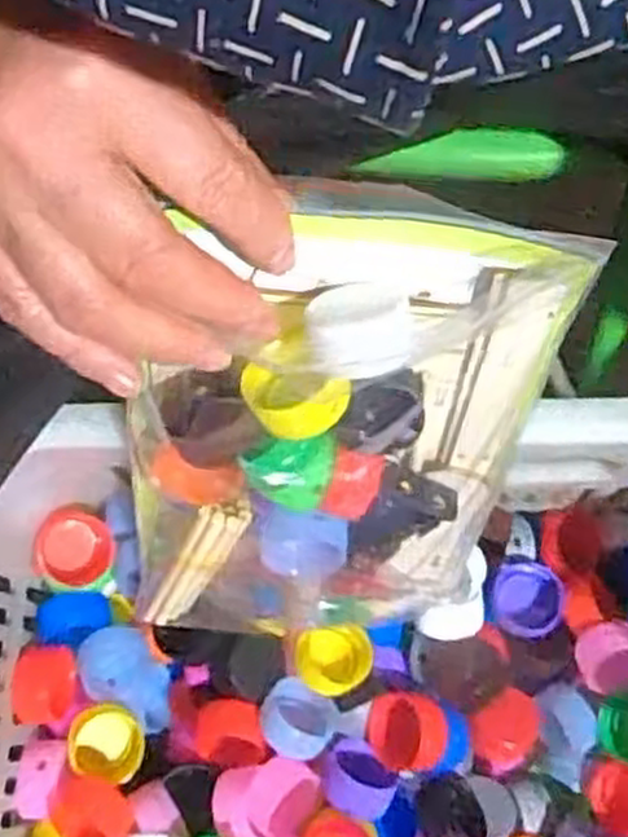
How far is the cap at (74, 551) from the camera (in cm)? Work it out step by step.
Edge pixels: (74, 504), (74, 588)
Real size ≈ 3.9 cm
Size in the image = 588 - 504 = 84 px
Focal length ≈ 990 px
Depth = focal length * real size / size in the image = 990 * 3.9 / 84 = 46.0 cm
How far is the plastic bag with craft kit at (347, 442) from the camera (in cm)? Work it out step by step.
Edge pixels: (135, 616), (610, 243)
Real size ≈ 21.6 cm
Size in the image = sqrt((610 - 135)^2 + (616 - 243)^2) = 604 px
Depth = focal length * real size / size in the image = 990 * 21.6 / 604 = 35.4 cm
